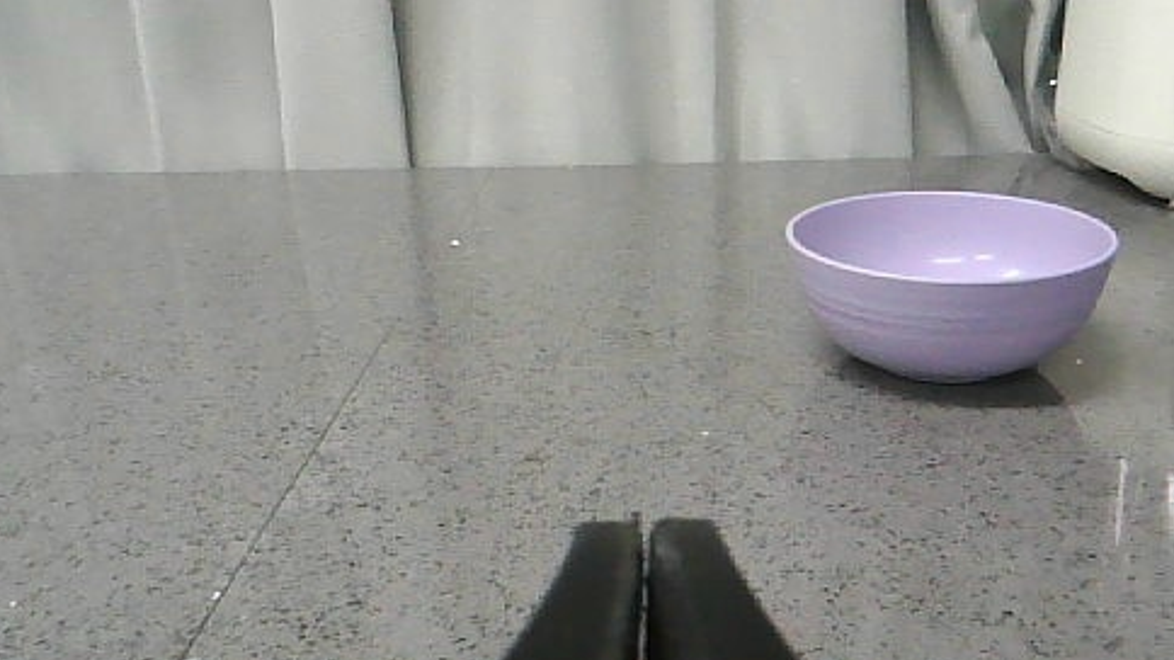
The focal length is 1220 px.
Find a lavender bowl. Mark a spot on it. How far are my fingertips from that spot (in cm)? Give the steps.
Where the fingertips would meet: at (649, 614), depth ~ 12.0 cm
Lavender bowl: at (949, 287), depth ~ 45.0 cm
Ahead = object depth - fingertip depth = 45.0 - 12.0 = 33.0 cm
Right of the fingertips ~ 11.1 cm
Down from the fingertips ~ -3.9 cm
Straight-line distance = sqrt(ahead**2 + right**2 + down**2) = sqrt(33.0**2 + 11.1**2 + (-3.9)**2) = 35.0 cm
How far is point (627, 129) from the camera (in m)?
0.922
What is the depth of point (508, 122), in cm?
92.5
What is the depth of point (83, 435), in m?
0.485
